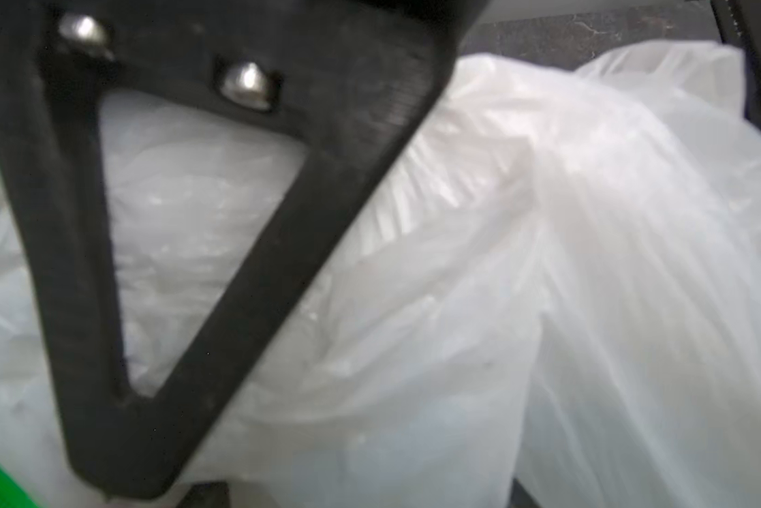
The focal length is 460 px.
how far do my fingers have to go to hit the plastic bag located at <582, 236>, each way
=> Right 38 millimeters, up 53 millimeters, forward 4 millimeters
